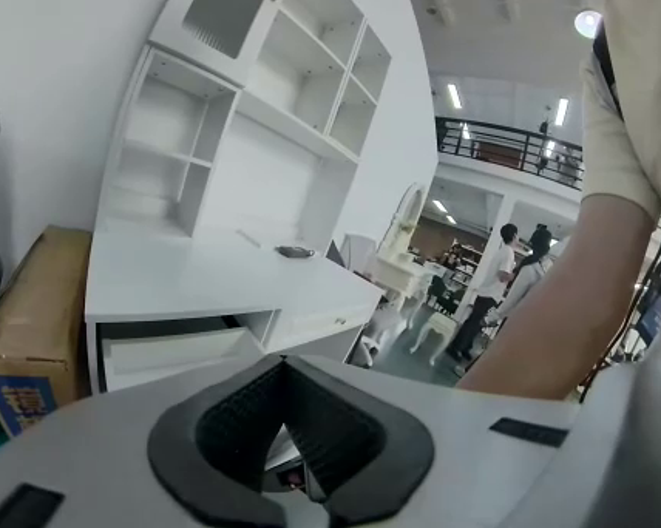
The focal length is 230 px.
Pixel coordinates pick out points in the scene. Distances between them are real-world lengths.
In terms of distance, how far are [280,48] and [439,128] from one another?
16.225 feet

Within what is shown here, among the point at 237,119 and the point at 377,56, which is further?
the point at 377,56

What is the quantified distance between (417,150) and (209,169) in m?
2.167

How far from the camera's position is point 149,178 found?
62.9 centimetres

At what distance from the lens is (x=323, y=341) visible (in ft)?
3.549

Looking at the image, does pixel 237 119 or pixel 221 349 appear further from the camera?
pixel 237 119

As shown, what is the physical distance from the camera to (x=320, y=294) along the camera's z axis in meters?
0.720

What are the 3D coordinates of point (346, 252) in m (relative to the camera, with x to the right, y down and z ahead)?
(0.123, -0.086, 1.760)

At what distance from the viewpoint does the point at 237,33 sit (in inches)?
17.06

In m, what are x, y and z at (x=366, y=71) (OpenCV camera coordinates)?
(0.242, -1.029, 1.036)

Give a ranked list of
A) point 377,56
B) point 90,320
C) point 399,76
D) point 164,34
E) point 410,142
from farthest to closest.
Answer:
point 410,142
point 399,76
point 377,56
point 164,34
point 90,320

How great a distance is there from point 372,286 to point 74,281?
1.046 meters

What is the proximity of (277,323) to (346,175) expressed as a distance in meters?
0.875

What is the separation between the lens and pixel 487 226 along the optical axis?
5331 mm

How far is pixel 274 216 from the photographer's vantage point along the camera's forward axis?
1.164 metres

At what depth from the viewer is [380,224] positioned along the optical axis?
7.027 feet

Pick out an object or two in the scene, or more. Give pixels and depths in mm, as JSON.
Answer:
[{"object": "white shelf hutch", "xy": [252, 105], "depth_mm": 669}]

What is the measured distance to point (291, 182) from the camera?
3.781 feet
